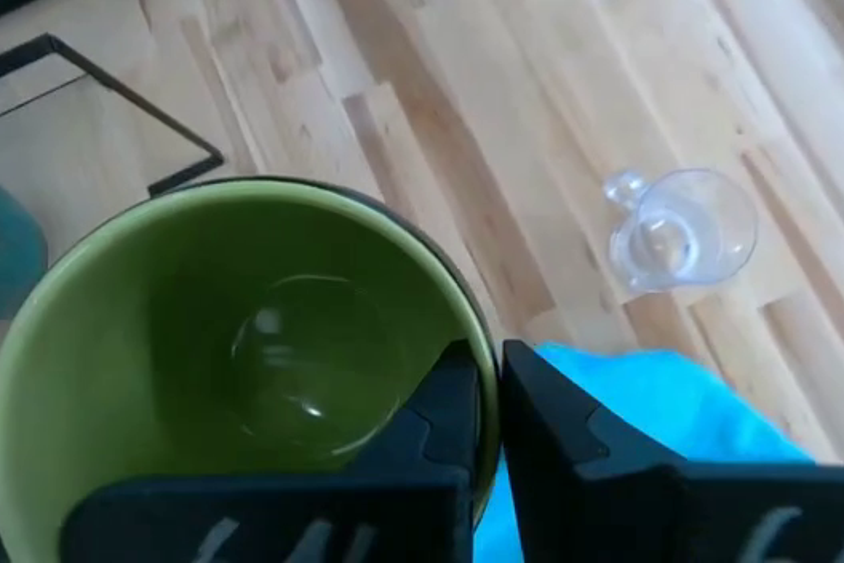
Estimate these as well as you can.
is the cup at (681, 242) over 23 cm wide
no
